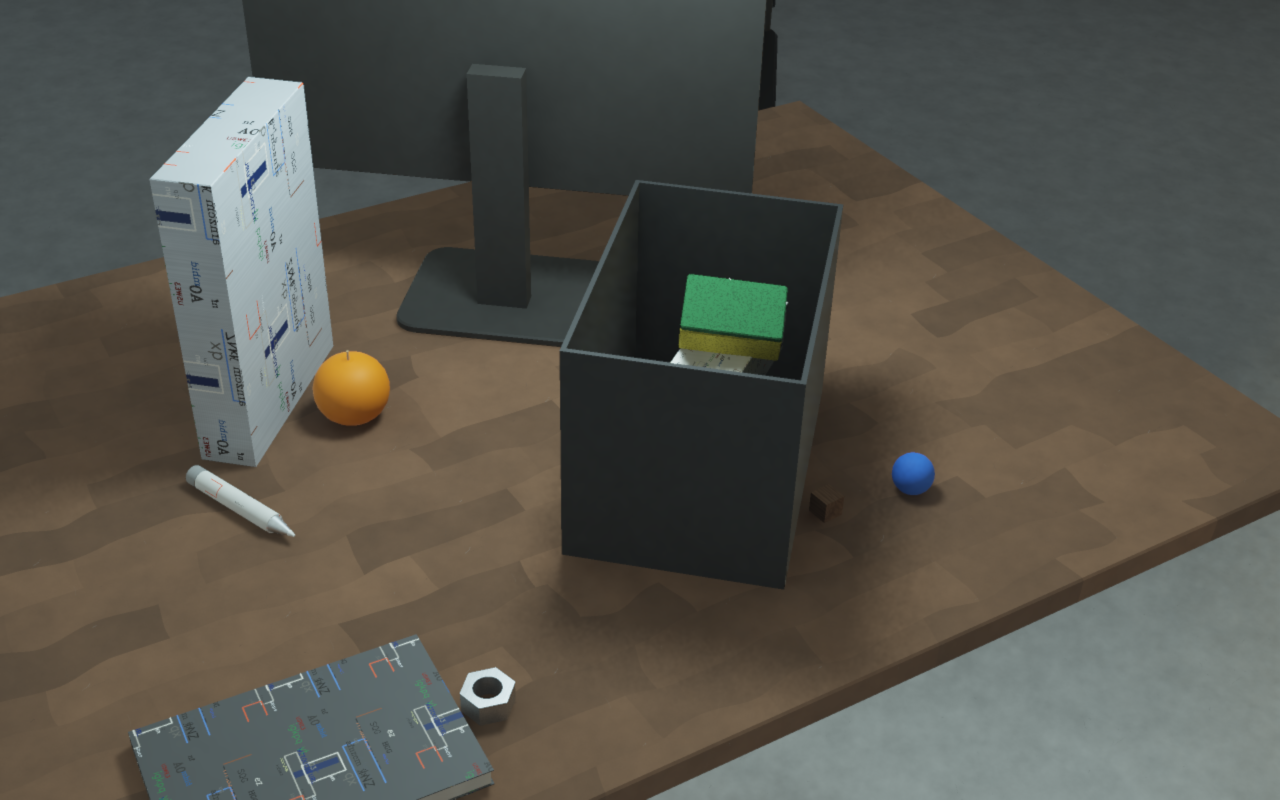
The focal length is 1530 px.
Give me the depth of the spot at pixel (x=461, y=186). roughly 1.91 metres
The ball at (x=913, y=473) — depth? roughly 1.42 metres
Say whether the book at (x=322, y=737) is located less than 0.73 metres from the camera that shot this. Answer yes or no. no
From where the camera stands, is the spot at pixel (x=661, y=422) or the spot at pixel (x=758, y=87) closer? the spot at pixel (x=661, y=422)
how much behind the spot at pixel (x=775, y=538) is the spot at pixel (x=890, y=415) roughly 0.24 metres
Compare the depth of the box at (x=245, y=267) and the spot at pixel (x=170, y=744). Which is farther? the box at (x=245, y=267)
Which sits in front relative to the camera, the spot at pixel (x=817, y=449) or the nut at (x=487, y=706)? the nut at (x=487, y=706)
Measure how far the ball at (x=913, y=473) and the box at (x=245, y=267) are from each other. roughly 0.64 metres
